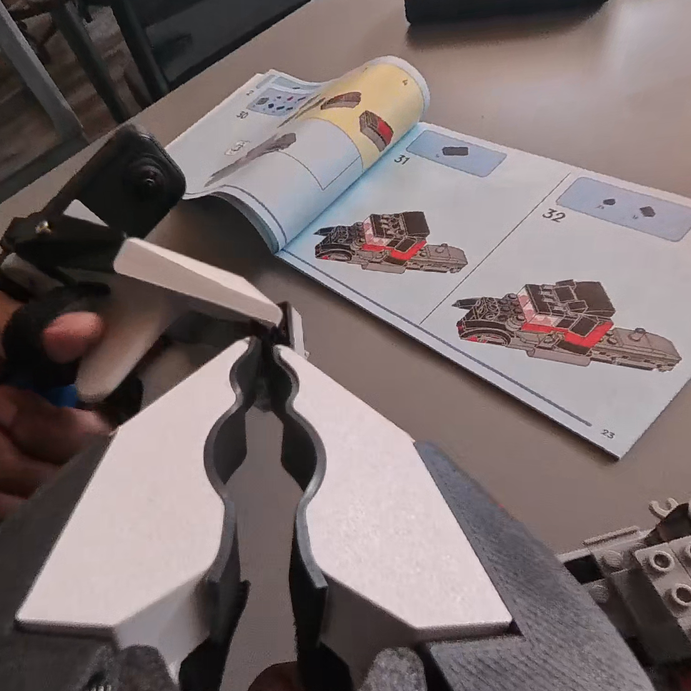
The camera is separated from point (x=540, y=464) by 7.9 in.
The distance between the lens and point (x=528, y=609) is 2.7 in.
The camera sees point (x=27, y=258) at a depth of 7.6 in.
A straight line from point (x=103, y=475) to point (x=680, y=323) would be 8.8 in long.
Comparing how far point (x=103, y=475) and point (x=2, y=122) are from the camera, the nearer is point (x=103, y=475).
The distance of point (x=540, y=464) from point (x=528, y=609) is about 5.5 in.
